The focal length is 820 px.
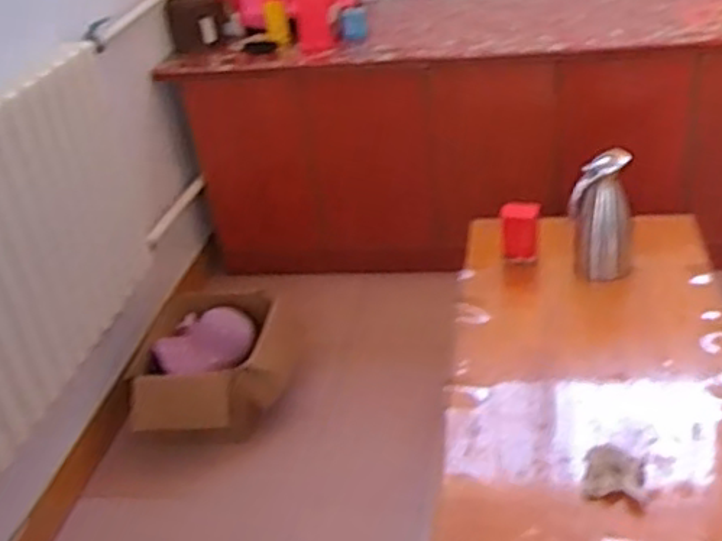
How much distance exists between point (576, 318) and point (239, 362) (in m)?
0.883

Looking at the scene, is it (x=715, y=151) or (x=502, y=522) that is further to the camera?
(x=715, y=151)

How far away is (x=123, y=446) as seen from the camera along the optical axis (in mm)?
2112

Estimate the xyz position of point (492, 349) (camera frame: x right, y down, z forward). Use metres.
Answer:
(0.287, 0.166, 1.747)

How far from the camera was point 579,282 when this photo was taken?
1974 millimetres

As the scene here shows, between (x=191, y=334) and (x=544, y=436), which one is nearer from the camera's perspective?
(x=544, y=436)

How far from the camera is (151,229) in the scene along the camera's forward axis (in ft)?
7.344

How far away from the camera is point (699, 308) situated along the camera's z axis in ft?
6.235

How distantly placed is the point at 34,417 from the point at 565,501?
1.092 m

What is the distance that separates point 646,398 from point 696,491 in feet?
0.756

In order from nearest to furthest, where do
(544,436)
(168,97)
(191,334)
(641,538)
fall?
1. (641,538)
2. (544,436)
3. (191,334)
4. (168,97)

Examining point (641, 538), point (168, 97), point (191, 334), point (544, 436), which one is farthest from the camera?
point (168, 97)

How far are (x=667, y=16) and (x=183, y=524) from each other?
1983 mm

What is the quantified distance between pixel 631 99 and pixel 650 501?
53.98 inches

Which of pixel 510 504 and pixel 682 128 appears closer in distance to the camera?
pixel 510 504

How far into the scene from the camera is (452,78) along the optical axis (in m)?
2.444

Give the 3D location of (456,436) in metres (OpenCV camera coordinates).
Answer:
(0.192, 0.321, 1.613)

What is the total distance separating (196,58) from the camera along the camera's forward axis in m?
2.521

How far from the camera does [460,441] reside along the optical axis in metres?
1.590

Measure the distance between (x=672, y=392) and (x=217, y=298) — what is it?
1.389 metres

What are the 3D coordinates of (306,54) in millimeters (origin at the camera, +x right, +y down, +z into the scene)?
(-161, -662, 2458)

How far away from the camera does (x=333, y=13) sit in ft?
8.258

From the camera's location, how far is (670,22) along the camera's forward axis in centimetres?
239.4
